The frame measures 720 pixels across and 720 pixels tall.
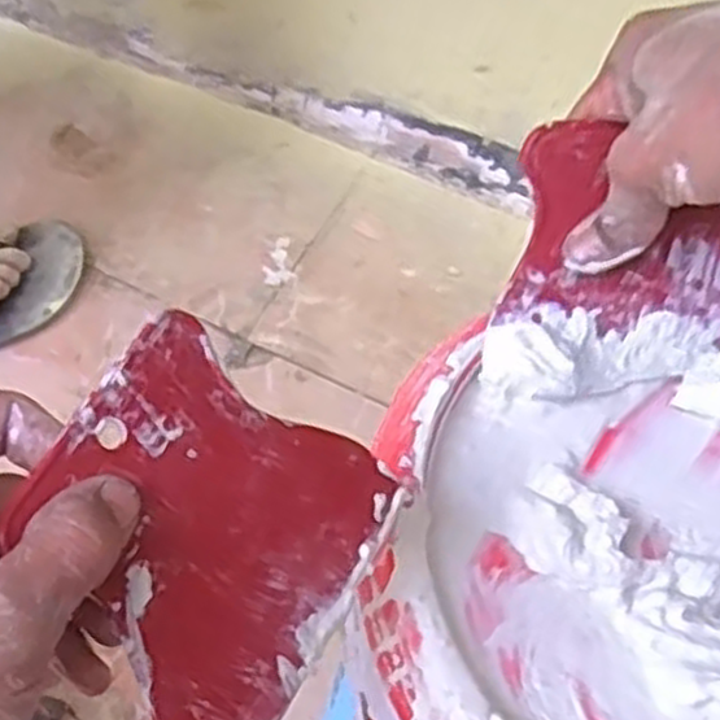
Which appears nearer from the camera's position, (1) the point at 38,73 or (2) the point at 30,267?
(2) the point at 30,267

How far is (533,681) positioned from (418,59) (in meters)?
0.730

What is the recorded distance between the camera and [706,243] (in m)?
0.454

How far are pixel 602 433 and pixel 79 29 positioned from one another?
2.816 feet

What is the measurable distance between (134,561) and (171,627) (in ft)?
0.076

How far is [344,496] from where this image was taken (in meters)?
0.332

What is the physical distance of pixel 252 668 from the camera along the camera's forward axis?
29.3 cm

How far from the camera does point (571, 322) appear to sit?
45.0 centimetres

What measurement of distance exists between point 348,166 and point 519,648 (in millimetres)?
747

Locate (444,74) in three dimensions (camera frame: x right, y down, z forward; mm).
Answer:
(70, -254, 981)

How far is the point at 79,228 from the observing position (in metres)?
0.947

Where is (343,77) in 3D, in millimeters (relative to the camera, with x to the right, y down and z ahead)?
(-23, -269, 1023)

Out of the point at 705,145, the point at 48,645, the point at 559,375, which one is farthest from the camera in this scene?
the point at 559,375

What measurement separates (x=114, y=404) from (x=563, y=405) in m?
0.225

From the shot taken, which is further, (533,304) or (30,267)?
(30,267)

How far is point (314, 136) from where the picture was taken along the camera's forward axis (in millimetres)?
1077

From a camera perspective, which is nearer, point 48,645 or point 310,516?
point 48,645

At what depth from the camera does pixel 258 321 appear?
0.918 meters

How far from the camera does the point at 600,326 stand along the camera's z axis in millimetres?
456

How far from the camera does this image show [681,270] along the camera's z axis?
45.6 cm

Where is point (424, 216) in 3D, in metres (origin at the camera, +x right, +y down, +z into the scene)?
(0.056, -0.133, 0.998)

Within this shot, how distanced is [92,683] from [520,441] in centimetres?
22.7

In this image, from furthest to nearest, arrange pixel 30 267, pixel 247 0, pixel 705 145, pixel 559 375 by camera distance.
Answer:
1. pixel 247 0
2. pixel 30 267
3. pixel 559 375
4. pixel 705 145
